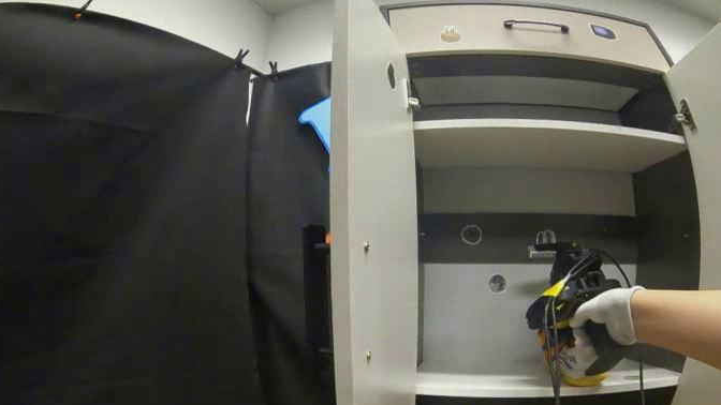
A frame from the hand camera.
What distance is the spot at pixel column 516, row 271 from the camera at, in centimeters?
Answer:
62.1 centimeters
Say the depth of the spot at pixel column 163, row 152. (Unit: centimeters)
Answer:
77.5 centimeters
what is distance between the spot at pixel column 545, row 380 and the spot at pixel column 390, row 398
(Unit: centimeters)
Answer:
27.0 centimeters
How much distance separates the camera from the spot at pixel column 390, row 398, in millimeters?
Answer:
269 millimeters
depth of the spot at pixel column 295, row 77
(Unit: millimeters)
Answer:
1083 millimeters
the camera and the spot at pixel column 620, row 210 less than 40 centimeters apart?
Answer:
No
